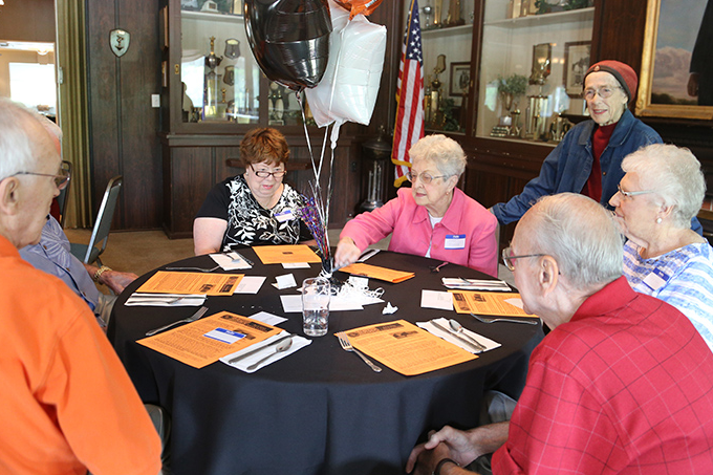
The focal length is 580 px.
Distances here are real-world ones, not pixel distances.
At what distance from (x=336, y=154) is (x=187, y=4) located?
1.97 m

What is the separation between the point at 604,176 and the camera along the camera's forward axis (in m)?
2.73

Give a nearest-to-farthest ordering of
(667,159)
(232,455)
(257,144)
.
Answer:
(232,455)
(667,159)
(257,144)

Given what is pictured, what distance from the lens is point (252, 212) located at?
266cm

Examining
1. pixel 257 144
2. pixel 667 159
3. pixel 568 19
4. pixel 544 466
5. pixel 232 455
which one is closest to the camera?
pixel 544 466

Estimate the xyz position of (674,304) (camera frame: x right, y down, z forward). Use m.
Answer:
(0.85, 0.18, 1.55)

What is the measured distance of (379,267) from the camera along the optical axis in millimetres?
2256

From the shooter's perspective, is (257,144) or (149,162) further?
(149,162)

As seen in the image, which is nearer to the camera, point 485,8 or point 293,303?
point 293,303

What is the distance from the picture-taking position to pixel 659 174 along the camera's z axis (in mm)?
1706

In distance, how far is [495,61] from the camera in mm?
5055

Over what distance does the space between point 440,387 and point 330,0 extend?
139cm

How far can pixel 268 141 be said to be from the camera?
8.41ft

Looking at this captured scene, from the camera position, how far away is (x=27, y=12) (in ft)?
29.6

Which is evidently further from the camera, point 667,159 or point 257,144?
point 257,144

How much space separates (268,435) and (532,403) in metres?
0.63

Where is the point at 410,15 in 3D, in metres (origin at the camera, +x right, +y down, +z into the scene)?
(0.49, -2.02, 5.19)

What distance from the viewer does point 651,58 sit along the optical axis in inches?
139

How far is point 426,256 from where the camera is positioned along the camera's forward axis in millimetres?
2514

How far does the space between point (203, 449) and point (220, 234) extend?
134 centimetres

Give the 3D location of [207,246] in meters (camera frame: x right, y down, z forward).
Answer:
(-0.67, 0.04, 2.59)

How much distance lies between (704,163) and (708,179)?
0.10 m

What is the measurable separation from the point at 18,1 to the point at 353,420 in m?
10.0
